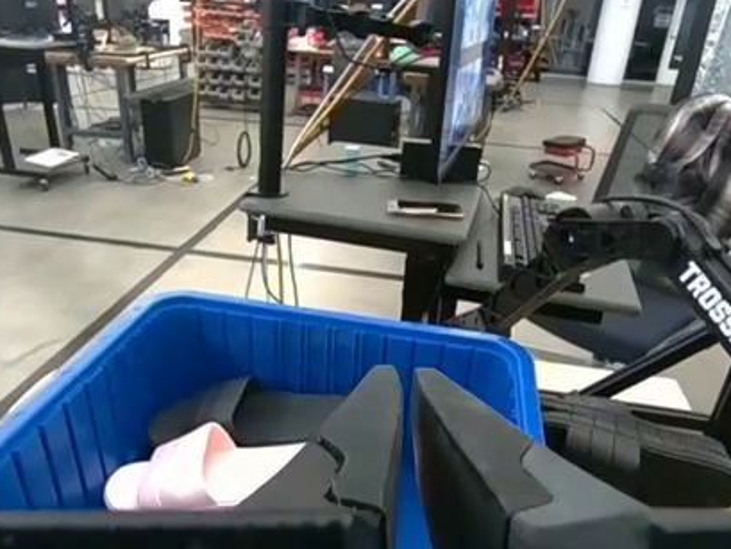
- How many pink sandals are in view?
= One
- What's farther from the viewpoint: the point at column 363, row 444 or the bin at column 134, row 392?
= bin at column 134, row 392
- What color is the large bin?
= The large bin is blue.
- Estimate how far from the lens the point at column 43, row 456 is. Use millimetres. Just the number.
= 466
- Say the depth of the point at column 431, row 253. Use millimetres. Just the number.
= 1096
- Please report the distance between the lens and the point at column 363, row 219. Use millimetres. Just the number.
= 1126
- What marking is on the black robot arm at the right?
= It has white lettering that starts with "TROSS".
